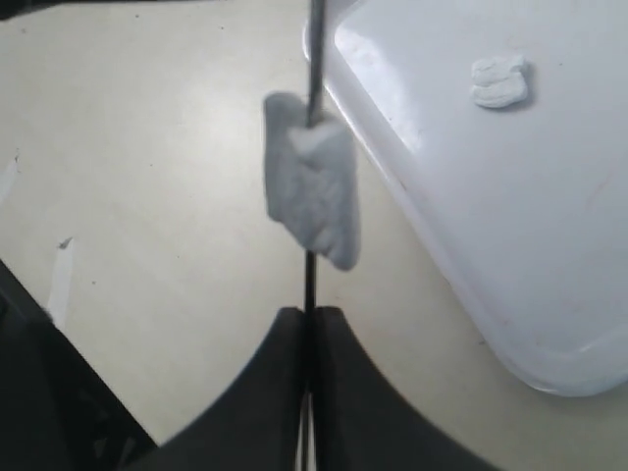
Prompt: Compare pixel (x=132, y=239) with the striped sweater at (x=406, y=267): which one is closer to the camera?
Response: no striped sweater visible

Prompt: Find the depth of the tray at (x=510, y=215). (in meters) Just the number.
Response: 0.23

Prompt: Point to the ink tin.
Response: not visible

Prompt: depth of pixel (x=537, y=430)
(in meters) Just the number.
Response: 0.21

